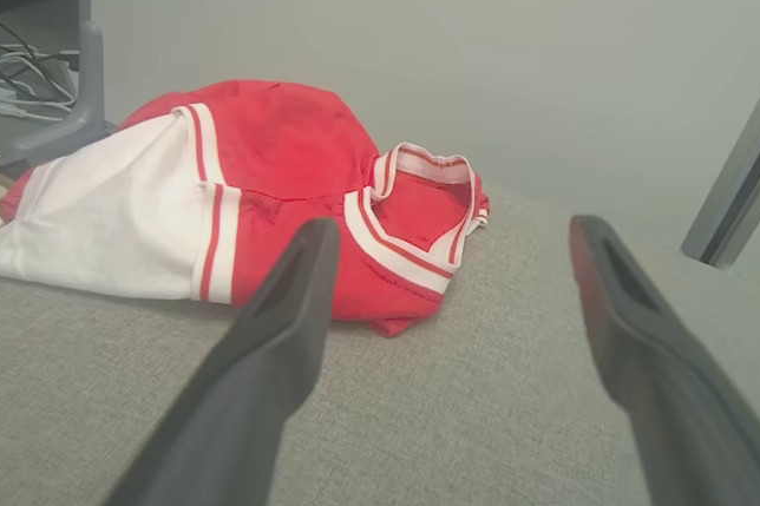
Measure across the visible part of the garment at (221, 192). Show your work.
Physical size ≈ 23.7 cm
Edges: (43, 166), (473, 229)
Size in pixels = sqrt((473 - 43)^2 + (229 - 166)^2) = 435 px
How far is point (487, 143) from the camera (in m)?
0.77
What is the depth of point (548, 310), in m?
0.33
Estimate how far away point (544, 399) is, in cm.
26.9
